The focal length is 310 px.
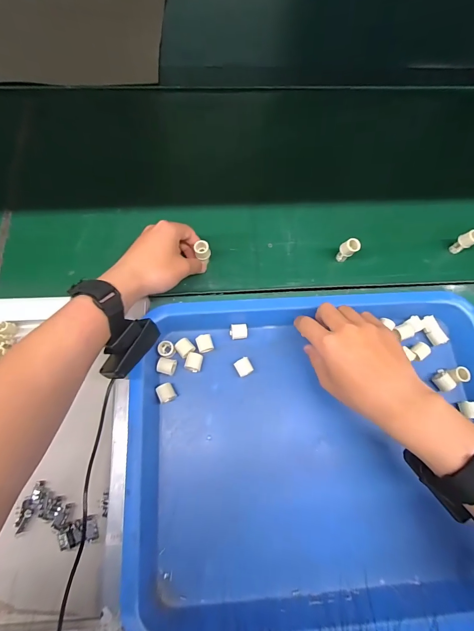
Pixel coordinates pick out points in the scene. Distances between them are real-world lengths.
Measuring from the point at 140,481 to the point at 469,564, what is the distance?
0.340 metres

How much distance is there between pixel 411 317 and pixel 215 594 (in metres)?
0.390

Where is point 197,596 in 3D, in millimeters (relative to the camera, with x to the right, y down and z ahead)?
(-40, 287, 314)

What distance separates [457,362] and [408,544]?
0.730 ft

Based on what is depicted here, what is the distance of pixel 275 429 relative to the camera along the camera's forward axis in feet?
1.218

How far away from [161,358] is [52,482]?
178mm

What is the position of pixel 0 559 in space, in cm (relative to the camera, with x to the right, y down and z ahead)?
(-23.8, 24.6, 31.0)

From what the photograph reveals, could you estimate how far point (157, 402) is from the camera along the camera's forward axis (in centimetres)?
36.3

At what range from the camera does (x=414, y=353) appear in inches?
15.22

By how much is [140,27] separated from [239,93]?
24.5cm

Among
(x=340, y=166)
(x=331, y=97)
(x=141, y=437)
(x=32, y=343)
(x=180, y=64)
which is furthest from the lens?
(x=340, y=166)

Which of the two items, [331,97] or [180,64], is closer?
[180,64]

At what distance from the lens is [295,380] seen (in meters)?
0.384

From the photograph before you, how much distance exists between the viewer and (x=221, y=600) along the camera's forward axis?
1.029 feet

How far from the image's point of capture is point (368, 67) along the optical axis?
96.6 cm

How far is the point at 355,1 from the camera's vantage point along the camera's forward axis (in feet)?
2.859

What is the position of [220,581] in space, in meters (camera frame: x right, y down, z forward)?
(-0.017, 0.276, 0.320)

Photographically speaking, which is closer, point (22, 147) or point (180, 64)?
point (22, 147)

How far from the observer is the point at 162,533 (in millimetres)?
329

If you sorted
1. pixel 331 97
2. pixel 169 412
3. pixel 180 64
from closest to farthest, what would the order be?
pixel 169 412
pixel 180 64
pixel 331 97

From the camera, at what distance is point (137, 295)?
1.084 feet

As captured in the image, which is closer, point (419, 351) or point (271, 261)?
point (419, 351)
